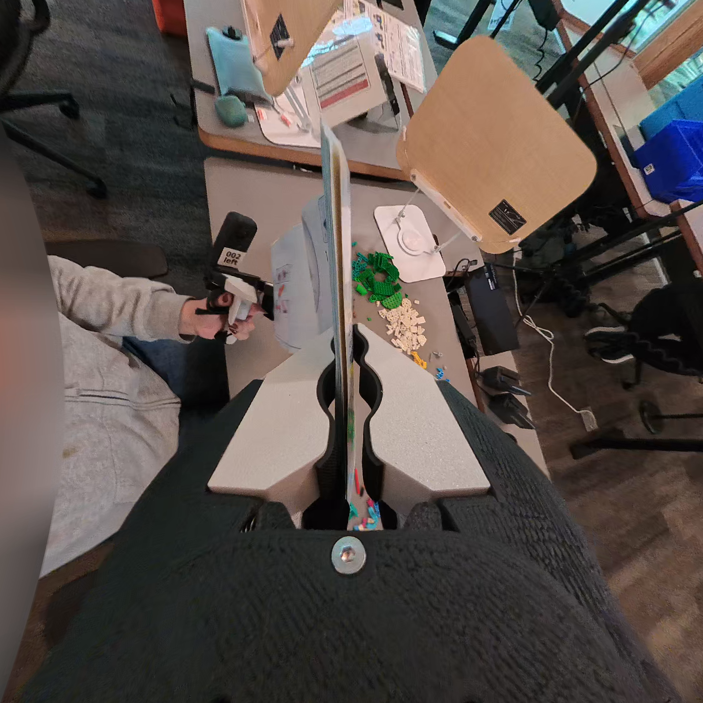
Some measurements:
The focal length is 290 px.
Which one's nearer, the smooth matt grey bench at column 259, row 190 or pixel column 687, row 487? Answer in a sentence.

Comparing the smooth matt grey bench at column 259, row 190 with pixel column 687, row 487, the nearer to the camera is the smooth matt grey bench at column 259, row 190.

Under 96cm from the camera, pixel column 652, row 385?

no

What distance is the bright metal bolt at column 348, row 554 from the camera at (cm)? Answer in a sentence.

The estimated depth of the bright metal bolt at column 348, row 554 from the camera is 5.2cm.

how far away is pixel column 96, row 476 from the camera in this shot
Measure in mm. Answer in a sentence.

Looking through the camera, pixel column 96, row 476 is about 373mm away.

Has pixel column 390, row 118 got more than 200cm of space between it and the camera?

no

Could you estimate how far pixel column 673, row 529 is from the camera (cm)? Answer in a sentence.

Measured from the camera, pixel column 673, row 529 is 202.1cm away.

